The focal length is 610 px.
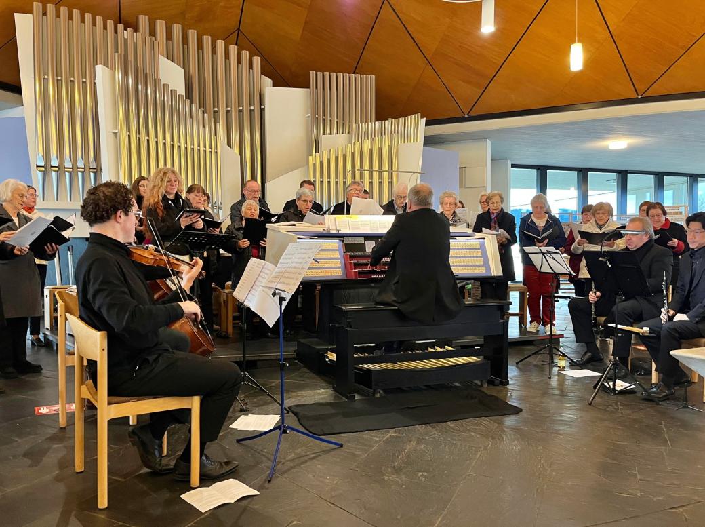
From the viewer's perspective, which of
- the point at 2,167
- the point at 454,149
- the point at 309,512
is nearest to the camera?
the point at 309,512

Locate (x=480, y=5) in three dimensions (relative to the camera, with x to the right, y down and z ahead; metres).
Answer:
(1.95, -3.92, 9.32)

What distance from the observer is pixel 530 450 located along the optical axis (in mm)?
3410

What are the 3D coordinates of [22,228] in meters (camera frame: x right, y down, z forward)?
(-2.34, -0.24, 4.34)

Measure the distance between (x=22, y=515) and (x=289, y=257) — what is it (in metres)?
1.63

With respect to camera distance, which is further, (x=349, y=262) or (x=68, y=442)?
(x=349, y=262)

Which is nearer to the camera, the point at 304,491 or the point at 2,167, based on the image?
the point at 304,491

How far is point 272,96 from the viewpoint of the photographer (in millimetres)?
9578

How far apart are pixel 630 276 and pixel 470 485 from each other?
2.90 metres

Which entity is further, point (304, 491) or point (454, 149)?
point (454, 149)

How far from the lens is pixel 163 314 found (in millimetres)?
2660

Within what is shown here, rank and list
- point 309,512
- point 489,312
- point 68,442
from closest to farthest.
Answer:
point 309,512, point 68,442, point 489,312

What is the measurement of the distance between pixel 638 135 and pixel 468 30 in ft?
12.5

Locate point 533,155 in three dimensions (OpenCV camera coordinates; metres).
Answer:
(3.81, -2.26, 12.88)

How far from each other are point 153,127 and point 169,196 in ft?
10.4

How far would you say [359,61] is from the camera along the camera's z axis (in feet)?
33.6

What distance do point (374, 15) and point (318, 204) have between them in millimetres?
3937

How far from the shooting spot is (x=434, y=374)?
178 inches

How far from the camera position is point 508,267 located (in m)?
6.89

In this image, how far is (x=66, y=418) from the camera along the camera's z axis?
12.6ft

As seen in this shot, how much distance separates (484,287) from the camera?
6262 millimetres

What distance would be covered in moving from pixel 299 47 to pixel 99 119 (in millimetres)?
3644

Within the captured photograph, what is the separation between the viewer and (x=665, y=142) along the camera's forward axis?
37.8 ft
